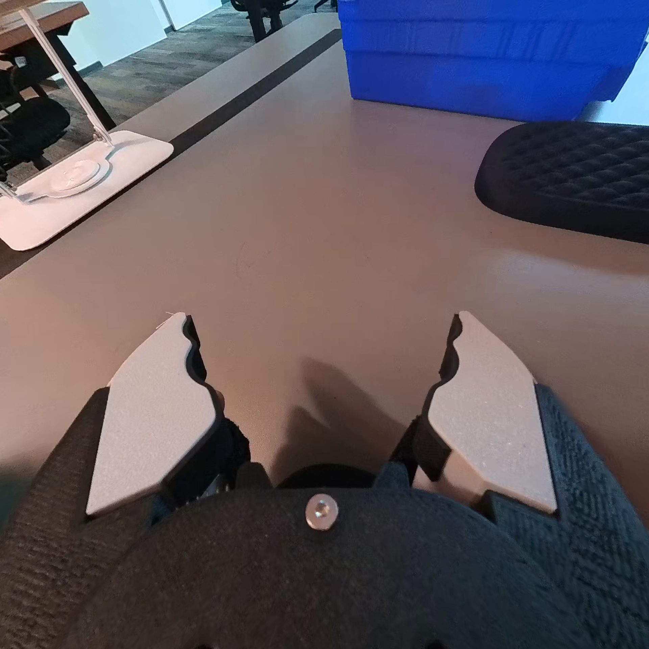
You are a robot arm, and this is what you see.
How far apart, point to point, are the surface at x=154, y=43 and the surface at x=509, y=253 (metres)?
5.311m
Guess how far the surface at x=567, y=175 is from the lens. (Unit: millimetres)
215mm
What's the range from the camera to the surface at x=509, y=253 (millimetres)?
210mm
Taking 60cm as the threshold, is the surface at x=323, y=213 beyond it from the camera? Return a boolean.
false
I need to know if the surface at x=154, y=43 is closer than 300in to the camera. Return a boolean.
true
